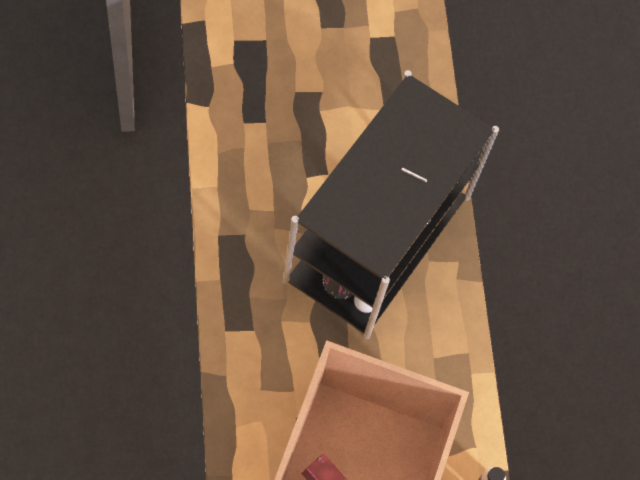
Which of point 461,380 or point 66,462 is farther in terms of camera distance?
point 66,462

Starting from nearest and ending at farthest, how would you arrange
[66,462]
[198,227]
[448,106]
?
[448,106] < [198,227] < [66,462]

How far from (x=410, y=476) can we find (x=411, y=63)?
86.4 centimetres

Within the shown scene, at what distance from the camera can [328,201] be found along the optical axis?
7.999 ft

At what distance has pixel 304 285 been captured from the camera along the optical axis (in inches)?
105.79

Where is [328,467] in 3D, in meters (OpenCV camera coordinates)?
(0.015, 0.391, 2.416)

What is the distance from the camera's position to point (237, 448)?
2565 millimetres

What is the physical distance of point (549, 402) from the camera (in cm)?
337.4

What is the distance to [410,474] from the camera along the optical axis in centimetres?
256.8

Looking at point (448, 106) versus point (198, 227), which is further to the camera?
point (198, 227)

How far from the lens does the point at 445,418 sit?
2547mm

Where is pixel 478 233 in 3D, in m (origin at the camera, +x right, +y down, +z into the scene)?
(0.398, -0.016, 3.530)

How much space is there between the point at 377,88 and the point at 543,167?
2.886 ft

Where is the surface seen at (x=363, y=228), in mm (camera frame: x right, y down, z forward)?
(75, -20, 2424)

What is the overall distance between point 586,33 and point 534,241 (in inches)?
25.04

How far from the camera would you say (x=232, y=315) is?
2662 mm

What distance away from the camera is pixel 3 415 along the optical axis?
3260 millimetres

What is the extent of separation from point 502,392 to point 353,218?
1.095 m

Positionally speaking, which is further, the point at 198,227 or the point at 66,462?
the point at 66,462

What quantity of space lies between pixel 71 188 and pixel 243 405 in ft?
3.615

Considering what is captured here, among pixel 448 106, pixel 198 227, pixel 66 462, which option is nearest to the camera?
pixel 448 106

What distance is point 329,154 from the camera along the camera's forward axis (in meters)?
2.808

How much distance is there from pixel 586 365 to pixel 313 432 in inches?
41.87
